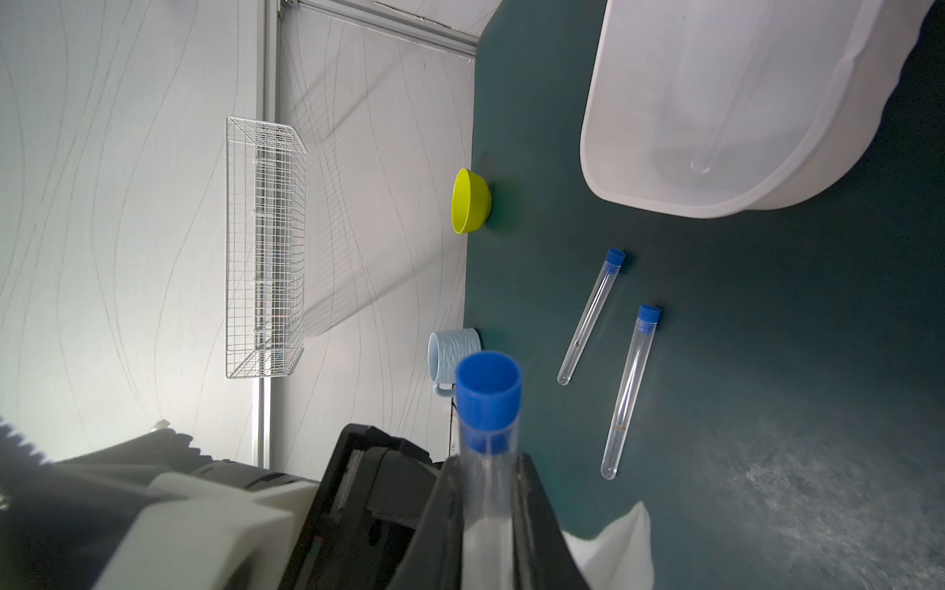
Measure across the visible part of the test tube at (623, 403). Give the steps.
Physical span ≈ 16.4 cm
Edges: (603, 477), (651, 307)
Apparent span = sqrt((651 - 603)^2 + (477 - 307)^2) = 177 px
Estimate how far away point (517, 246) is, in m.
0.505
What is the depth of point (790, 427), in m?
0.190
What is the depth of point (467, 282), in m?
0.707
